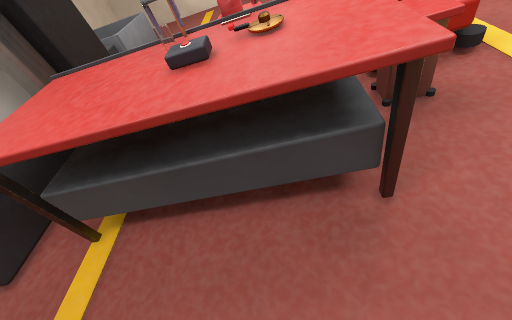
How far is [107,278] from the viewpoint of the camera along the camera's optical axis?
4.735ft

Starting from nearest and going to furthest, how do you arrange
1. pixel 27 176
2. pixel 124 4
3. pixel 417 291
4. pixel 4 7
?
1. pixel 417 291
2. pixel 4 7
3. pixel 27 176
4. pixel 124 4

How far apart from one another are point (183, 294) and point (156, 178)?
2.085ft

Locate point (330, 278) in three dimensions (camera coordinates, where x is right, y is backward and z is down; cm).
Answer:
(35.1, -110.0, 55.9)

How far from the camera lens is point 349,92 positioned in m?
1.16

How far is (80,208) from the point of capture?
141.2cm

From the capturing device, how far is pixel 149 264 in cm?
142.6

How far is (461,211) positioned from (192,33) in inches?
69.40

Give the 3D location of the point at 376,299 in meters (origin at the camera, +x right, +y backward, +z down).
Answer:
(0.515, -0.998, 0.596)

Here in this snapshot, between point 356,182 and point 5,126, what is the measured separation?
77.64 inches

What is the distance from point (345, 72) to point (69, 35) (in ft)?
7.13

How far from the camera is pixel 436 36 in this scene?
66.7 centimetres

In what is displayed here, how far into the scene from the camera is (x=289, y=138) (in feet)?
3.48

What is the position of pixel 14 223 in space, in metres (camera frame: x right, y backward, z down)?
(-1.761, -1.701, 0.463)

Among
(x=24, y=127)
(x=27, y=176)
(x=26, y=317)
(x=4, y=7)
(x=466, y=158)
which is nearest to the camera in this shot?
(x=24, y=127)

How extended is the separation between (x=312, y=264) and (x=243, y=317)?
0.41 m

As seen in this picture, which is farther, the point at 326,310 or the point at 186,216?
the point at 186,216

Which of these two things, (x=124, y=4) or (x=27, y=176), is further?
(x=124, y=4)

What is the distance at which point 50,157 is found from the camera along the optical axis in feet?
6.68

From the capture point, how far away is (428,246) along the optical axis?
3.527 feet

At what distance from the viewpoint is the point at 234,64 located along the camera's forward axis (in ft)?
3.08

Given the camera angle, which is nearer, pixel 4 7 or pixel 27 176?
pixel 4 7

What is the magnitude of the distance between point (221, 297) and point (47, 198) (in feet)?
3.72
